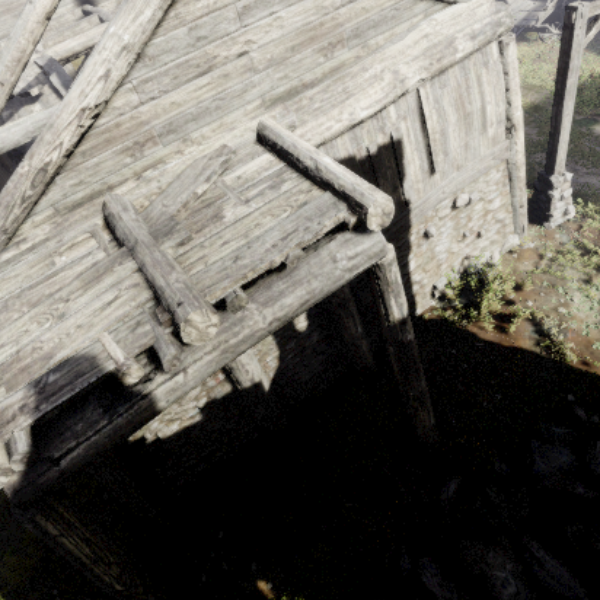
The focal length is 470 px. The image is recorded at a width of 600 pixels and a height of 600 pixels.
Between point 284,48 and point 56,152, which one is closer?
point 56,152

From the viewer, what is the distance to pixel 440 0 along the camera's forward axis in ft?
22.0

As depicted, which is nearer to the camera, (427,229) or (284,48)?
(284,48)

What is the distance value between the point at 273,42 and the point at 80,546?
20.4ft

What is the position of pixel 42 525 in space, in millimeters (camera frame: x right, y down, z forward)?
(-2513, 2163, 4788)

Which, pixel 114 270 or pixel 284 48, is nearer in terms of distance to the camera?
pixel 114 270

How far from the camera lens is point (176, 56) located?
5132 millimetres

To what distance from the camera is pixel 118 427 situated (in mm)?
4615

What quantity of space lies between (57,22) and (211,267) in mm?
15519

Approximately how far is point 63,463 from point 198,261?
7.57ft

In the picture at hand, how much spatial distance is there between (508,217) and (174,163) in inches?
306

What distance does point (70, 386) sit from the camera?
450cm

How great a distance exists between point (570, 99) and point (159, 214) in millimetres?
8754

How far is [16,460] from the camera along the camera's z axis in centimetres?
427

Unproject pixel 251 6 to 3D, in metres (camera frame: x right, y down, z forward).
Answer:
(-0.59, -3.53, 5.24)

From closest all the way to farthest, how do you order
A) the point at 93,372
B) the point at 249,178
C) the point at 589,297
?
1. the point at 93,372
2. the point at 249,178
3. the point at 589,297

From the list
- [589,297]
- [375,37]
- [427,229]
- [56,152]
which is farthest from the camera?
[589,297]

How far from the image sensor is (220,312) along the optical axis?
194 inches

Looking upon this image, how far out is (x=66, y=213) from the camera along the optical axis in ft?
18.3

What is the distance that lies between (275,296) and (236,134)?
2.50 meters

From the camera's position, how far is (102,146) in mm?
5320

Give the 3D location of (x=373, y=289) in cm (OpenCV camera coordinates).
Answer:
(94, -17, 598)

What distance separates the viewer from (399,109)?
7274mm
